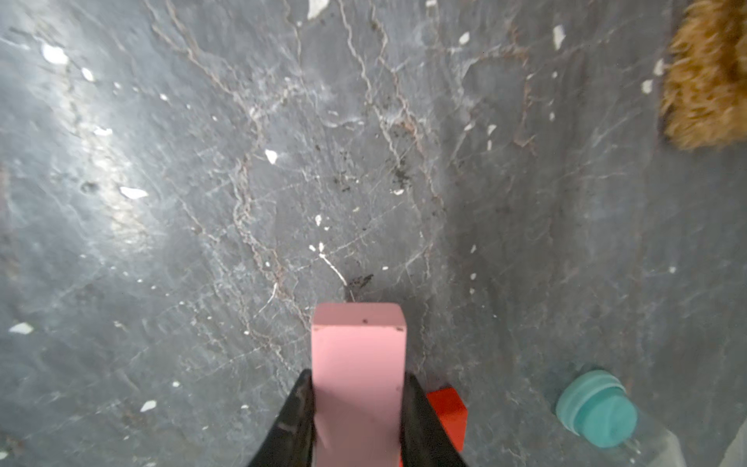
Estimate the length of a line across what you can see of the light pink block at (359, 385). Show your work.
True size ≈ 2.7 cm
Endpoints: (313, 385), (402, 385)
Size in the image = 402 - 313 = 89 px
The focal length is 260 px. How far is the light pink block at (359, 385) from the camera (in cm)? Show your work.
Distance from the camera = focal length * true size / size in the image = 260 * 2.7 / 89 = 7.9 cm
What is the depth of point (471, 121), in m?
0.10
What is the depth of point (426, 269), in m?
0.12
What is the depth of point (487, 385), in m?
0.15
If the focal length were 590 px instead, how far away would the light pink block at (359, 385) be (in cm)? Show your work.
Distance from the camera = focal length * true size / size in the image = 590 * 2.7 / 89 = 17.9 cm
